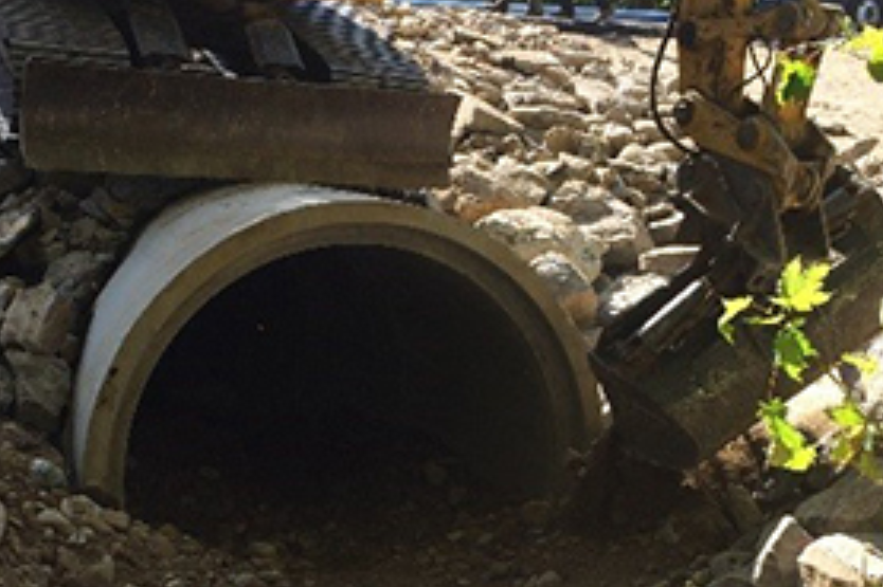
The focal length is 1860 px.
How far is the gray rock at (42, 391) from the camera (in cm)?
605.9
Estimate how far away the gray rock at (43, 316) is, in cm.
627.0
